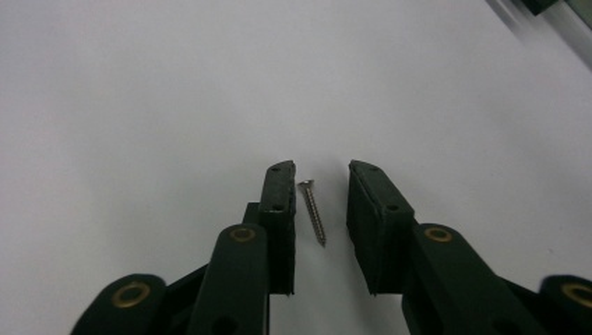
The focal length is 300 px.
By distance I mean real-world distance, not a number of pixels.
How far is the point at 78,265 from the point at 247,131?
0.267 ft

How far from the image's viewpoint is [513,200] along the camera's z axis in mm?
113

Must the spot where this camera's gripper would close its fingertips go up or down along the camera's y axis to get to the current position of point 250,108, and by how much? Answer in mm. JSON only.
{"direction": "up", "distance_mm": 31}

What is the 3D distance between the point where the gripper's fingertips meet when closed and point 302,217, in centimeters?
1.4

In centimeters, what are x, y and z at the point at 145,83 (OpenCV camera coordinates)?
(-6.3, -3.6, 12.8)

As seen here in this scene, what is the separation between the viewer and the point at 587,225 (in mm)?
110

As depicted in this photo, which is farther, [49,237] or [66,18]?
[66,18]

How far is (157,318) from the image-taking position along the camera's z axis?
5.2cm

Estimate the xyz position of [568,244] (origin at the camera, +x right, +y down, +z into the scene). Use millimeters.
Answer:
(99, 28, 109)

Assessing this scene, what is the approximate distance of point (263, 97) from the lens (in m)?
0.125

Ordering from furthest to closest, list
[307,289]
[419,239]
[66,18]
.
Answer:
[66,18] → [307,289] → [419,239]

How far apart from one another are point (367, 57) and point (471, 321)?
107mm

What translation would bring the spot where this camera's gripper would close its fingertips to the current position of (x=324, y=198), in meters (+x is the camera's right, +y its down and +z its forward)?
(0.002, 0.006, 0.003)

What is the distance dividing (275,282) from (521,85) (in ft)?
0.405

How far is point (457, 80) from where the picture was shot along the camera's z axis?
12.3 cm

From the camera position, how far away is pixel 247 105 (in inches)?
4.90

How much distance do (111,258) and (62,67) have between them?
8.6 centimetres

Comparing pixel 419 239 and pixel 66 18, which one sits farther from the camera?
pixel 66 18

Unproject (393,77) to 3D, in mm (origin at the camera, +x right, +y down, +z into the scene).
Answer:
(40, -37, 125)

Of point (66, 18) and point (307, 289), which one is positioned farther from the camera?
point (66, 18)

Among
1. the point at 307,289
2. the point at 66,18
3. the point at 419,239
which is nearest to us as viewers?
the point at 419,239

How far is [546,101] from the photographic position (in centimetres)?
12.0

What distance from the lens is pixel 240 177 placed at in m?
0.118

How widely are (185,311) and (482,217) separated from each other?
0.105 meters

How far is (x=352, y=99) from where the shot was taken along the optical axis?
4.86 inches

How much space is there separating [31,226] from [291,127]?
0.108 meters

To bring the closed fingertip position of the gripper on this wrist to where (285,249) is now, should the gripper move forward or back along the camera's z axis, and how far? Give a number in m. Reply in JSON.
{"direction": "back", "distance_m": 0.038}
